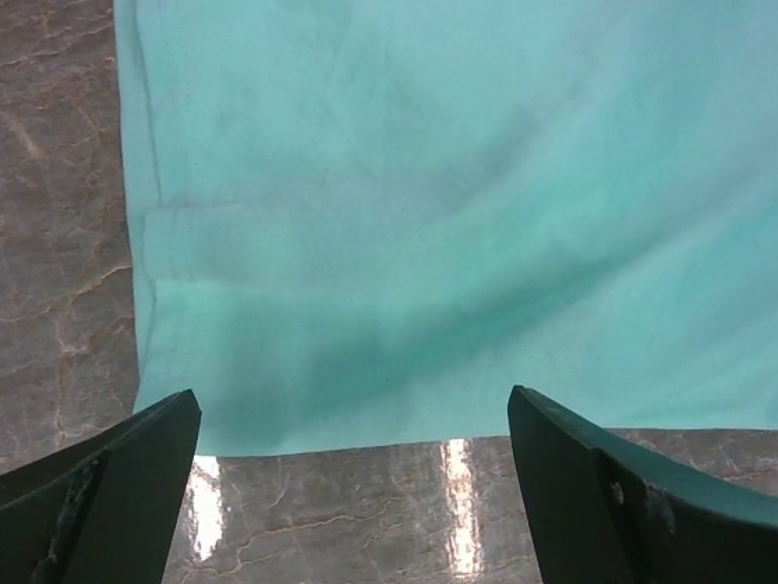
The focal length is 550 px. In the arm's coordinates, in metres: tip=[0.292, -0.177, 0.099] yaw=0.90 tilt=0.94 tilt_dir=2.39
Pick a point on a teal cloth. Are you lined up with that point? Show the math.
Teal cloth: at (407, 209)
Spot straight below the gripper: (333, 391)
Error right in the picture ≈ 0.033 m
Error up in the picture ≈ 0.080 m
Picture right, in the arm's axes = (cos(yaw), sin(yaw)) = (cos(0.90), sin(0.90)) = (0.622, 0.783)
Picture up, in the arm's axes = (-sin(yaw), cos(yaw)) = (-0.783, 0.622)
Move = error right · picture right + error up · picture up = 0.033 · (0.622, 0.783) + 0.080 · (-0.783, 0.622) = (-0.042, 0.076) m
Target = tip + move = (0.292, -0.177) + (-0.042, 0.076) = (0.250, -0.101) m
Distance to move = √((-0.042)² + 0.076²) = 0.087 m
Lined up (within 0.02 m)? 0.087 ≥ 0.02, so no
